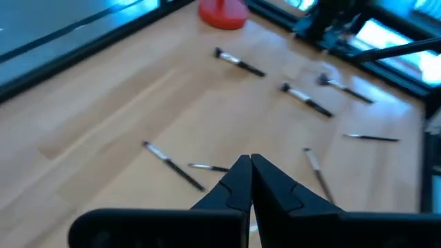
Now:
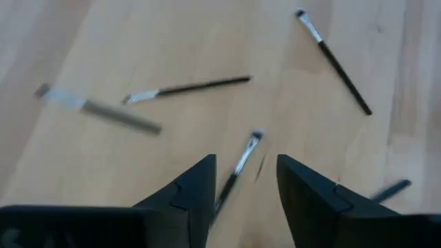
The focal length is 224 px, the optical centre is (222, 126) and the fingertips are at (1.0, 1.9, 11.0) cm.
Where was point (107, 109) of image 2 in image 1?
[178, 166]
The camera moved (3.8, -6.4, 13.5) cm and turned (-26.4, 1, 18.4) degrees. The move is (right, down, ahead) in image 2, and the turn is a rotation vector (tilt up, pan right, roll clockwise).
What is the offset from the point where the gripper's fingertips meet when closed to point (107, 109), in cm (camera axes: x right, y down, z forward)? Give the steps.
Same point in image 1: (178, 166)
Lens distortion: small
With the camera's turn undone = (178, 166) rotated by (26.4, -1, -18.4) degrees = (172, 75)
Parallax in x = 172 − 107 = 65 px
Pixels from centre = 172 − 222 = -50 px
Depth = (focal length × move right − pixels from centre × move ahead) ÷ parallax = (224 × 3.8 − (-50) × 13.5) ÷ 65 = (851.2 − (-675)) ÷ 65 = 1526.2 ÷ 65 = 23.5 cm
Right of the camera ≈ -12.2 cm
Down from the camera ≈ -1.7 cm
From the fingertips = (right, down, depth) − fingertips = (-12.2, -1.7, 23.5) − (1.0, 1.9, 11.0) = (-13.2, -3.6, 12.5) cm
Between the fingers? no
